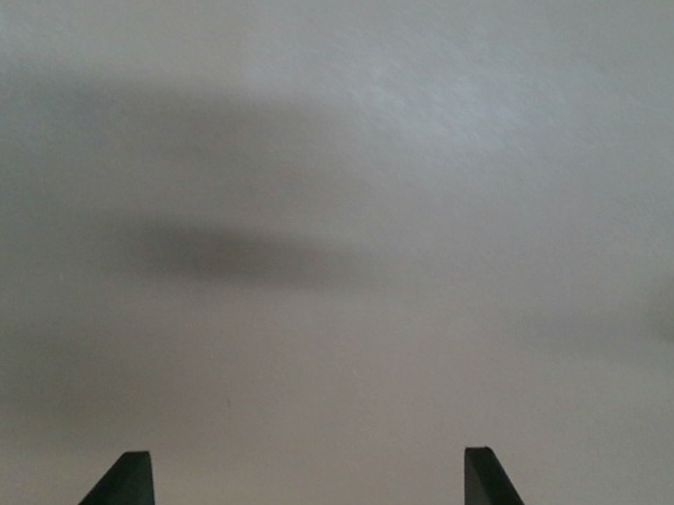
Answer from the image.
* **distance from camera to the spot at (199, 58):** 34cm
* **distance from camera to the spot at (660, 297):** 39cm
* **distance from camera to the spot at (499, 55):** 34cm
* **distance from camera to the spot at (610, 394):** 41cm
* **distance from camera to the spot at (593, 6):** 33cm
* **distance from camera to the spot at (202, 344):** 39cm
